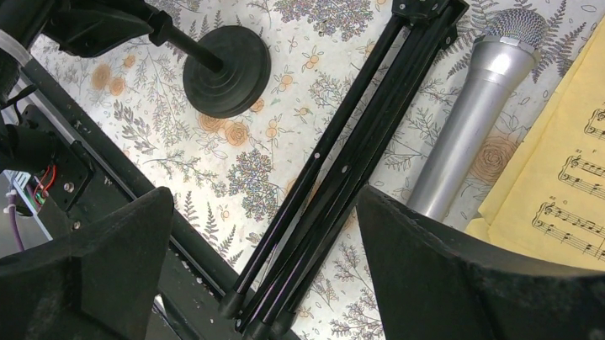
<question>Switching this landscape shot to portrait by rotating it 90 degrees to the right, is the yellow sheet music above or below the black disc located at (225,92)?</question>
<answer>Below.</answer>
<question>If someone meant to list the silver microphone and the black disc from left to right but mistakenly went right to left, which would they name first, the silver microphone or the black disc?</question>
<answer>The silver microphone.</answer>
<question>With focus locked on the black disc, does the yellow sheet music sit in front of the focus or behind the focus?</question>
<answer>In front of the focus.</answer>
